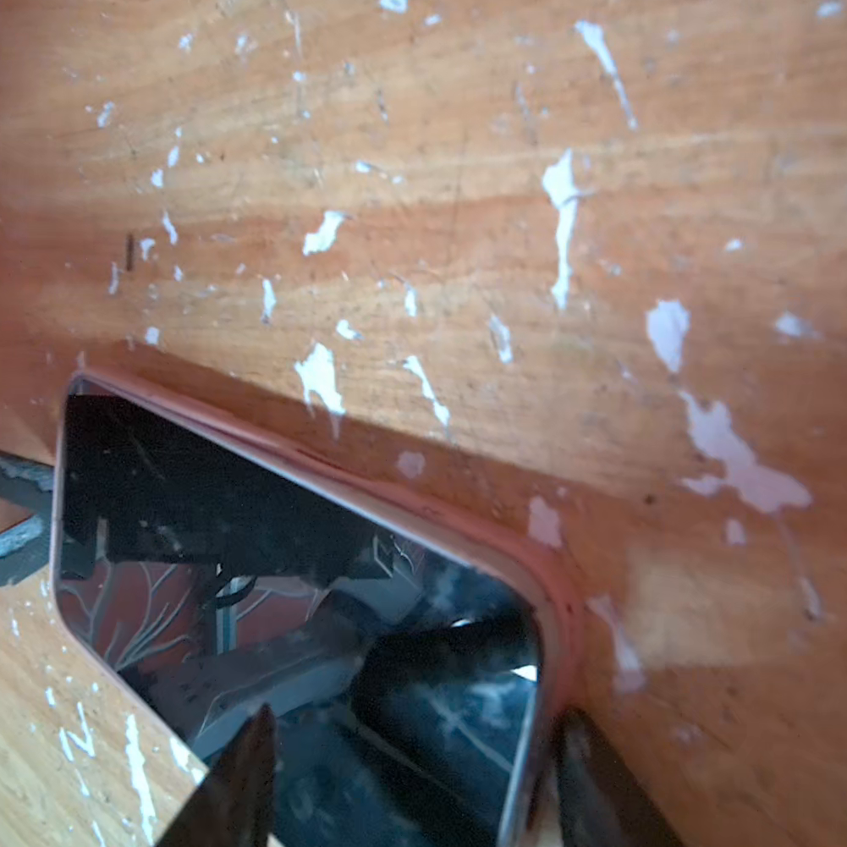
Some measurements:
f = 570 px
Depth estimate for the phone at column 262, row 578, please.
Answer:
120 millimetres
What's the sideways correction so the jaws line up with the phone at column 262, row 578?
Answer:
31 millimetres left
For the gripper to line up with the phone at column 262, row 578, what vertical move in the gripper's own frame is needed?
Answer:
5 millimetres up
